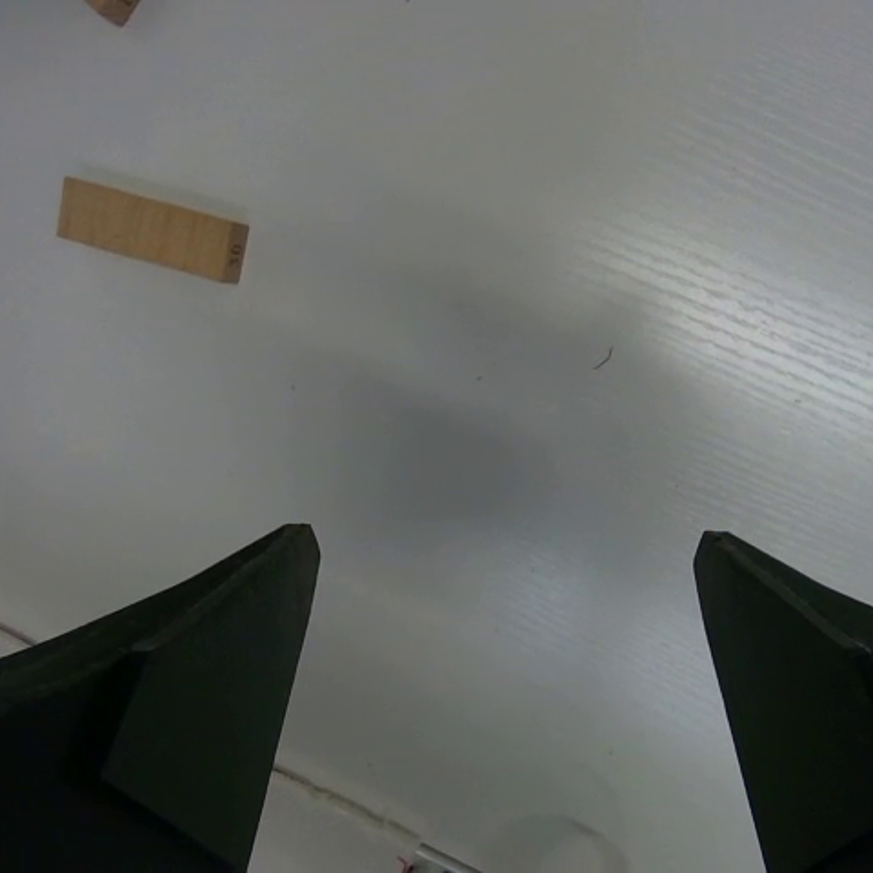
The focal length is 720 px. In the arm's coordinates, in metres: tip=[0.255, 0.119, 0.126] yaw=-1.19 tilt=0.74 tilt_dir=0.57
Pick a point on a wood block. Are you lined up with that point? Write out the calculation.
Wood block: pixel (142, 228)
Going straight down, the gripper lands at: (562, 453)
Error right in the image: about -0.168 m
Error up in the image: about 0.090 m
Image right, in the arm's axes = (cos(yaw), sin(yaw)) = (cos(-1.19), sin(-1.19)) = (0.372, -0.928)
Image up, in the arm's axes = (-sin(yaw), cos(yaw)) = (0.928, 0.372)
Move = error right * image right + error up * image up = -0.168 * (0.372, -0.928) + 0.090 * (0.928, 0.372) = (0.021, 0.189) m
Target = tip + move = (0.255, 0.119) + (0.021, 0.189) = (0.276, 0.308) m
Distance to move = sqrt(0.021^2 + 0.189^2) = 0.190 m
Lined up (within 0.02 m)? 0.190 >= 0.02, so no
